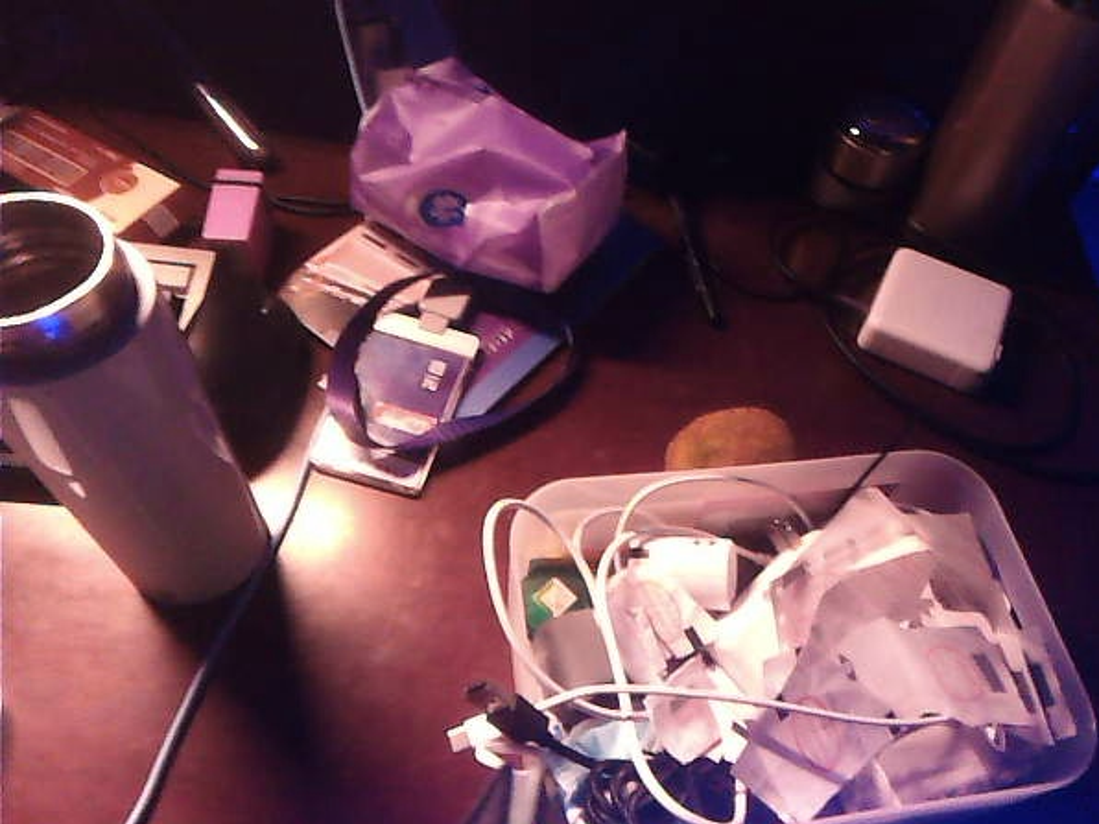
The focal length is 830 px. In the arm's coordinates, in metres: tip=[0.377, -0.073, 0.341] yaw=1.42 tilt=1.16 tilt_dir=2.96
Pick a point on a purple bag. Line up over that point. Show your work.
Purple bag: pixel (484, 170)
Going straight down, the gripper lands: below the picture
Offset right in the picture ≈ -0.048 m
Offset up in the picture ≈ 0.371 m
Picture right, in the arm's axes = (cos(yaw), sin(yaw)) = (cos(1.42), sin(1.42)) = (0.150, 0.989)
Picture up, in the arm's axes = (-sin(yaw), cos(yaw)) = (-0.989, 0.150)
Move = offset right × picture right + offset up × picture up = -0.048 × (0.150, 0.989) + 0.371 × (-0.989, 0.150) = (-0.374, 0.008) m
Target = tip + move = (0.377, -0.073) + (-0.374, 0.008) = (0.003, -0.065) m
Length of the move = √((-0.374)² + 0.008²) = 0.374 m
Lined up to begin with (within 0.02 m)? 0.374 ≥ 0.02, so no
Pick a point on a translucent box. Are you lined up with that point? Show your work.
Translucent box: pixel (1005, 555)
Going straight down, the gripper lands: below the picture
Offset right in the picture ≈ 0.203 m
Offset up in the picture ≈ 0.162 m
Picture right, in the arm's axes = (cos(yaw), sin(yaw)) = (cos(1.42), sin(1.42)) = (0.150, 0.989)
Picture up, in the arm's axes = (-sin(yaw), cos(yaw)) = (-0.989, 0.150)
Move = offset right × picture right + offset up × picture up = 0.203 × (0.150, 0.989) + 0.162 × (-0.989, 0.150) = (-0.130, 0.225) m
Target = tip + move = (0.377, -0.073) + (-0.130, 0.225) = (0.247, 0.152) m
Length of the move = √((-0.130)² + 0.225²) = 0.260 m
Lined up (within 0.02 m)? 0.260 ≥ 0.02, so no
